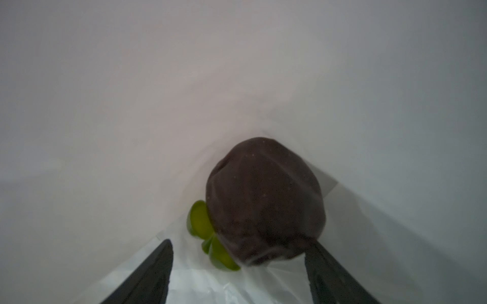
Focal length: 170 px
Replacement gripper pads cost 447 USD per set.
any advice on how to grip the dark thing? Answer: Close the gripper gently around its sides, since it's not clear how soft it is.
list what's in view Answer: A dark brownish rounded object, some smooth green bits beside it, a white surface and dark gripper tips at the bottom edge.
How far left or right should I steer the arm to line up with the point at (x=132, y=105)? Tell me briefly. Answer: Around 10.9 centimeters to the left.
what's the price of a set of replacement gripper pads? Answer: A set costs 447 USD.
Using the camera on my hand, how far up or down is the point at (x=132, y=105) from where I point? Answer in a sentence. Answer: It's 4.7 centimeters up.
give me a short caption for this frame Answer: Dark rounded object on white surface
